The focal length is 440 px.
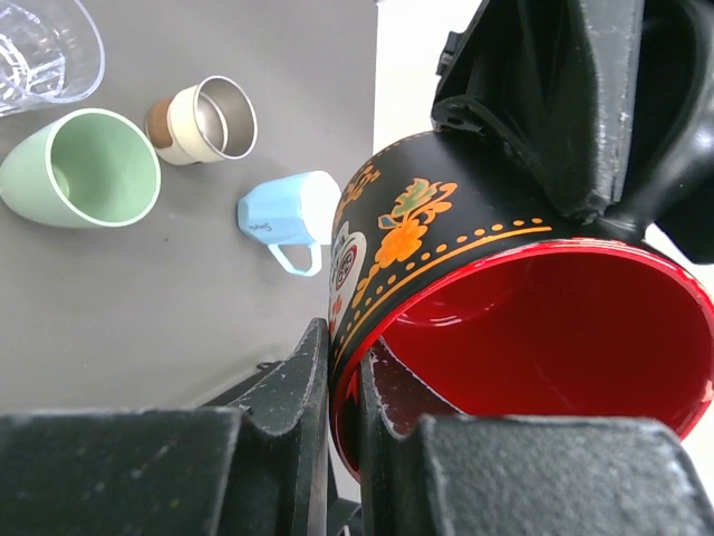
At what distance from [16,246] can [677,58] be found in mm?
414

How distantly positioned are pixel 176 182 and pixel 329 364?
16.02 inches

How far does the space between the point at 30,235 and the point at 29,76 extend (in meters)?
0.12

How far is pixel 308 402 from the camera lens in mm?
82

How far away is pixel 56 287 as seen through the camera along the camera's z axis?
0.36 meters

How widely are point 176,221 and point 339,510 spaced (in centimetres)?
32.6

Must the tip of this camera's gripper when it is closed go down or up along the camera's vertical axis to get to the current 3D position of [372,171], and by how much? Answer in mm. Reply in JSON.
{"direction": "up", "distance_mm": 57}

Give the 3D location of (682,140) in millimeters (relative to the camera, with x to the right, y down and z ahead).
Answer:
(77, -31, 102)

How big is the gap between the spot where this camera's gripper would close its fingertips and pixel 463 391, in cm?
5.8

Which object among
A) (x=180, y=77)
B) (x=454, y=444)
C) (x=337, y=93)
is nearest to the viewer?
(x=454, y=444)

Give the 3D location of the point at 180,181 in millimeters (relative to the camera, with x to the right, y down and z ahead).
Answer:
(-189, -96, 466)

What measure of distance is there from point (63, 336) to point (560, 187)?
0.40 m

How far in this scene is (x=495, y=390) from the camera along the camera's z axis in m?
0.17

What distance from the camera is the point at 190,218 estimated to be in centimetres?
47.6

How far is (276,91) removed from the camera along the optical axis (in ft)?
1.99

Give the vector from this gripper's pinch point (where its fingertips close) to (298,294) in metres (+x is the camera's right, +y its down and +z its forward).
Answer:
(-0.081, 0.012, 0.486)

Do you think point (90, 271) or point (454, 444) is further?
point (90, 271)

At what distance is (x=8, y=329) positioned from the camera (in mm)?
329

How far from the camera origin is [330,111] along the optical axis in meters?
0.72

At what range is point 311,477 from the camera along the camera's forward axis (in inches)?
2.85

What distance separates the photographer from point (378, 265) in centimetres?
12.0

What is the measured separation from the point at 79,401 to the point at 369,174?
13.91 inches

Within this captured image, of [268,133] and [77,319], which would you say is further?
[268,133]

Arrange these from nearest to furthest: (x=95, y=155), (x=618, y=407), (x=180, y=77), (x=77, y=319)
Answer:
(x=618, y=407) → (x=95, y=155) → (x=77, y=319) → (x=180, y=77)

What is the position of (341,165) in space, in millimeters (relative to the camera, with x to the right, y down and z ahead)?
(-26, -181, 750)

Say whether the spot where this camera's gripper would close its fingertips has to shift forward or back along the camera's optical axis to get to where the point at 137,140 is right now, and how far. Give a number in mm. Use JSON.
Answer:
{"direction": "forward", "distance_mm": 169}

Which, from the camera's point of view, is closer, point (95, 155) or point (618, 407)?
point (618, 407)
